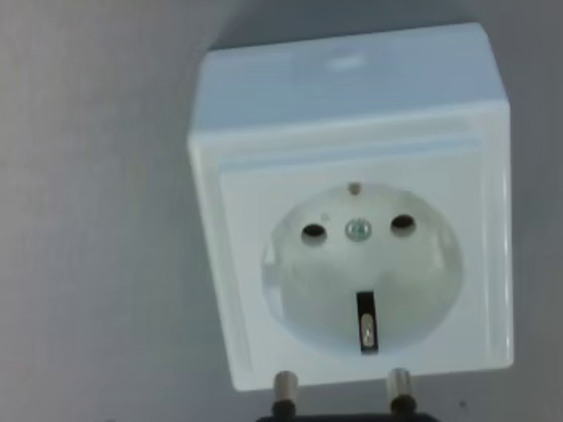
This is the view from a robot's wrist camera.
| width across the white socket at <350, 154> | 0.059m |
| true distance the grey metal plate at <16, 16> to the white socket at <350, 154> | 0.089m |
